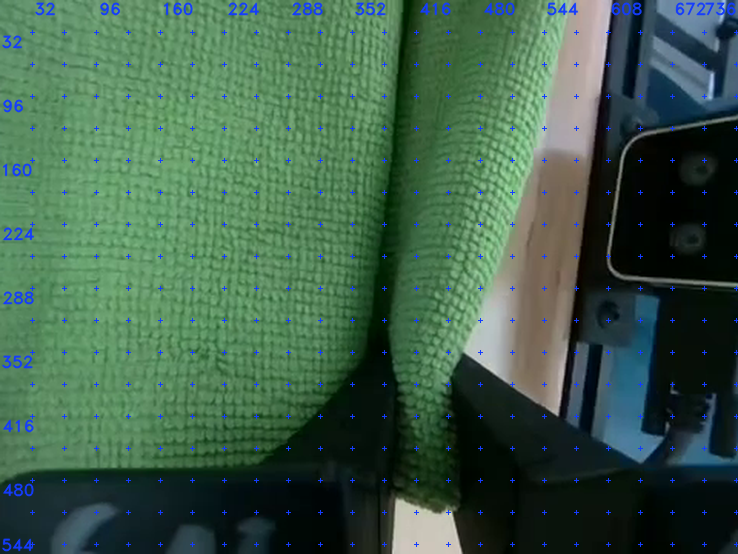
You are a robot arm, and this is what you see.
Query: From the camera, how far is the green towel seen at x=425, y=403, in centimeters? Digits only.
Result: 8.6
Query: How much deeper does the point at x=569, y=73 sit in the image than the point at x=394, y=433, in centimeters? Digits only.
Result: 6.2
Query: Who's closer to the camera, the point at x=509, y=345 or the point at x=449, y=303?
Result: point at x=449, y=303
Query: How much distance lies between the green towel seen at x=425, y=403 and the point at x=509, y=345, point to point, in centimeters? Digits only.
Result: 6.5
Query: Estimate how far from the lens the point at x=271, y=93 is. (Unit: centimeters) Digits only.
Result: 10.1
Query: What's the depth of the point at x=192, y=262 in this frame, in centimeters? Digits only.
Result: 9.4
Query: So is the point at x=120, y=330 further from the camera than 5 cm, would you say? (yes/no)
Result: Yes
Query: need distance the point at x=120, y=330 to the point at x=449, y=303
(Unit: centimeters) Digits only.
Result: 6.0
